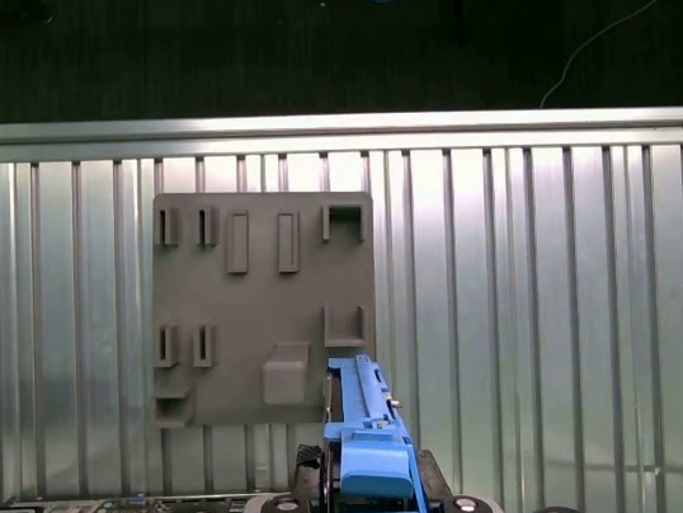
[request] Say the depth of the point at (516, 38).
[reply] 52.6 inches.
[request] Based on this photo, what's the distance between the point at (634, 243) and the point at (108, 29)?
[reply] It's about 51.6 inches.
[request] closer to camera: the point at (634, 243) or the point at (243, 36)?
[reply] Pretty sure it's the point at (634, 243).
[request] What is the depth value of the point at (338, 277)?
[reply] Roughly 18.6 inches.
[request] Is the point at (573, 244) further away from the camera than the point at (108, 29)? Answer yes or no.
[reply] No
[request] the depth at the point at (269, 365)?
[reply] The camera is 13.2 inches from the point at (269, 365).
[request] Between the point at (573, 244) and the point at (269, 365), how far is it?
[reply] ~12.9 inches
